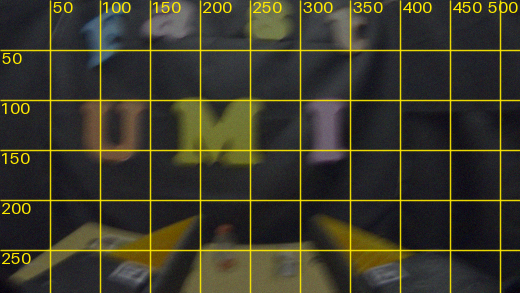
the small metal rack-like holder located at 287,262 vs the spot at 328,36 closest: the small metal rack-like holder located at 287,262
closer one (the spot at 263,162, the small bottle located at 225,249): the small bottle located at 225,249
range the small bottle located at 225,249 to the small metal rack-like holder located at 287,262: 19.7 centimeters
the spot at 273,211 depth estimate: 95.3 centimeters
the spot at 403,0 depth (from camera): 74.1 centimeters
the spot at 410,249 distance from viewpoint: 78.5 centimeters
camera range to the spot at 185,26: 81.2 centimeters
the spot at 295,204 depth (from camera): 96.5 centimeters
